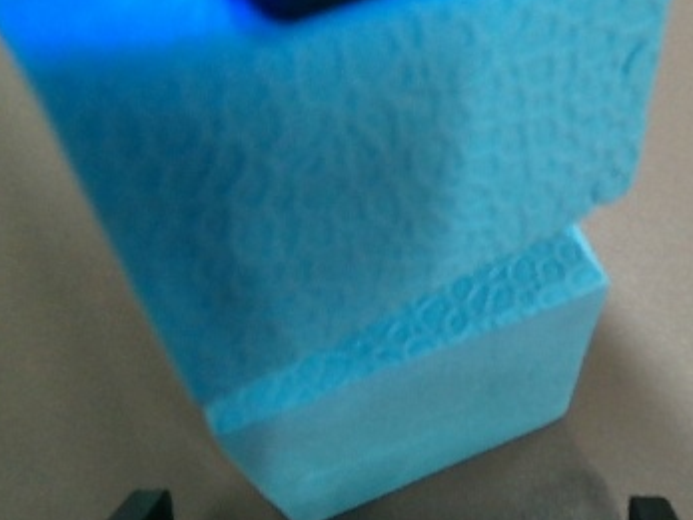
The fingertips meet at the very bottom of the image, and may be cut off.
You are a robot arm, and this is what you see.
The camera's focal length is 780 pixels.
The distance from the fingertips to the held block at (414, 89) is 11.6 centimetres.
